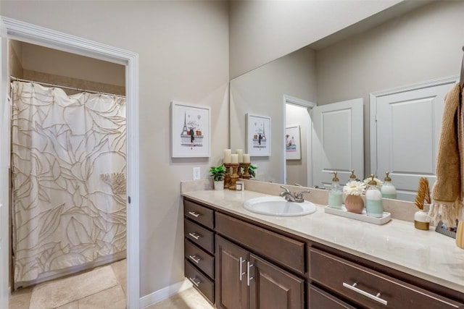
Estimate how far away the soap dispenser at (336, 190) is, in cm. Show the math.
Edge pixels: (336, 171), (335, 208)
Physical span ~ 22.3 cm
Span in pixels = sqrt((336 - 335)**2 + (208 - 171)**2) = 37 px
Focal length ~ 220 px
Depth = focal length * physical span / span in pixels = 220 * 22.3 / 37 = 132.6 cm
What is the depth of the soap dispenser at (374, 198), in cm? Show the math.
Edge pixels: (372, 174), (374, 217)
Physical span ~ 22.4 cm
Span in pixels = sqrt((374 - 372)**2 + (217 - 174)**2) = 43 px
Depth = focal length * physical span / span in pixels = 220 * 22.4 / 43 = 114.6 cm
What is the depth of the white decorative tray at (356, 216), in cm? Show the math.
Edge pixels: (324, 212), (391, 219)
Physical span ~ 35.9 cm
Span in pixels = sqrt((391 - 324)**2 + (219 - 212)**2) = 67 px
Depth = focal length * physical span / span in pixels = 220 * 35.9 / 67 = 117.9 cm
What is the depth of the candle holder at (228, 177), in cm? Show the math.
Edge pixels: (227, 163), (227, 188)
Physical span ~ 24.8 cm
Span in pixels = 188 - 163 = 25 px
Depth = focal length * physical span / span in pixels = 220 * 24.8 / 25 = 218.2 cm
